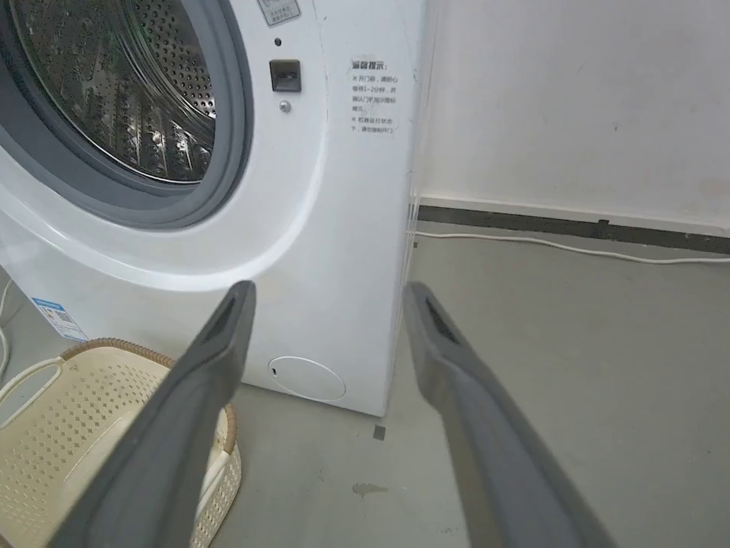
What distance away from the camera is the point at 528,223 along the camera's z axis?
894 millimetres

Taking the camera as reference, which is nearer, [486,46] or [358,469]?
[358,469]

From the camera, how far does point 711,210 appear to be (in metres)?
0.796

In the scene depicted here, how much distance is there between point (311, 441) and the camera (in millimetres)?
555

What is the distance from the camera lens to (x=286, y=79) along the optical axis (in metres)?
0.269

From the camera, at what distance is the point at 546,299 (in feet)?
2.533

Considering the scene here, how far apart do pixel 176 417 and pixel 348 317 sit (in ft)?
1.127

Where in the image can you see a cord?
(594, 252)

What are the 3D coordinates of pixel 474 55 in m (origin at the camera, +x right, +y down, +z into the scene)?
(0.196, -0.396, 0.691)

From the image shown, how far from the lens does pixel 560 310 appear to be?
752 millimetres

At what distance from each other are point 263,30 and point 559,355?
664 millimetres

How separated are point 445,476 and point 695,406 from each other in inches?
16.18

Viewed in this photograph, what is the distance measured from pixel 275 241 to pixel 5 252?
17.65 inches

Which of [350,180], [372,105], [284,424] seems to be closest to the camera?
[372,105]

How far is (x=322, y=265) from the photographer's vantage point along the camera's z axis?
36.0 centimetres

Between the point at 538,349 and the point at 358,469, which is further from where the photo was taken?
the point at 538,349

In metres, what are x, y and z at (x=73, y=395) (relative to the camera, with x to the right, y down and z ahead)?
(-0.423, 0.177, 0.487)

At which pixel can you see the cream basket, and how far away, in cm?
(62, 426), 47.9 cm

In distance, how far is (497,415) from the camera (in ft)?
0.243

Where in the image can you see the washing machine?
[320, 229]
